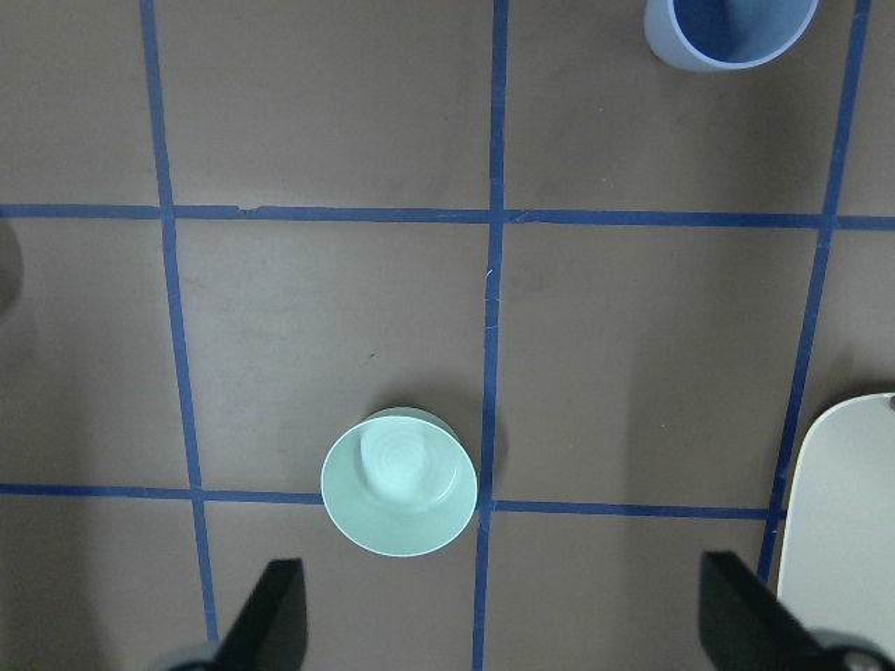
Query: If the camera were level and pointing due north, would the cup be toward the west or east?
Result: East
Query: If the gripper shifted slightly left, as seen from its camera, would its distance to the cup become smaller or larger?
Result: Larger
